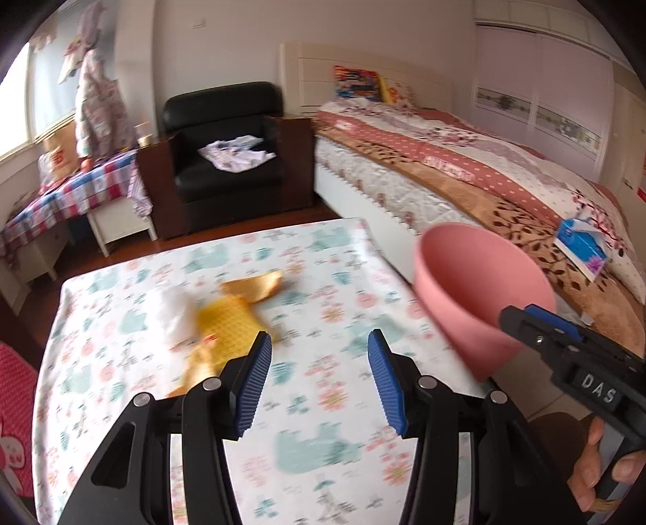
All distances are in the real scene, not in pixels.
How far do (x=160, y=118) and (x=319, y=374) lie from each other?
1912 millimetres

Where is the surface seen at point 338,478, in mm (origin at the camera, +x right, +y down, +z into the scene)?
(12, 149, 137)

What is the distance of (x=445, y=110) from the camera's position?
6.291 feet

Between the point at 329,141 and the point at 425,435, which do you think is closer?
the point at 425,435

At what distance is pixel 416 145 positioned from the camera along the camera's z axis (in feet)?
2.305

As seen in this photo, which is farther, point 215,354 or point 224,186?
point 224,186

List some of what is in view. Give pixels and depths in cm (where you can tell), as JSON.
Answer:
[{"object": "blue tissue box", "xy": [582, 248]}, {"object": "bed", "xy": [464, 178], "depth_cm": 56.5}, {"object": "floral tablecloth", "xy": [323, 404], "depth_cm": 18.6}, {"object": "black armchair", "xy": [226, 158], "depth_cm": 108.1}, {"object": "white crumpled tissue", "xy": [174, 311], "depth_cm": 20.0}]

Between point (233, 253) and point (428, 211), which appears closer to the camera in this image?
point (233, 253)

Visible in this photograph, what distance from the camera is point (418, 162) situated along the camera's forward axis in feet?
2.267

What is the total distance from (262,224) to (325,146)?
533mm

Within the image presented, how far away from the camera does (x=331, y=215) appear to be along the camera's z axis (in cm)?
138.0

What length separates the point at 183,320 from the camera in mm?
205

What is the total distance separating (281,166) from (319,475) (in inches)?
50.37

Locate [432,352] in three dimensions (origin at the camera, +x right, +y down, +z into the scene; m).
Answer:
(0.107, 0.076, 0.216)

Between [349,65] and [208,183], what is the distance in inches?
55.38

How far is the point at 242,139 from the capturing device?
4.295 ft

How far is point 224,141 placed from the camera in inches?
47.19

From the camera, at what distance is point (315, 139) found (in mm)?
1201
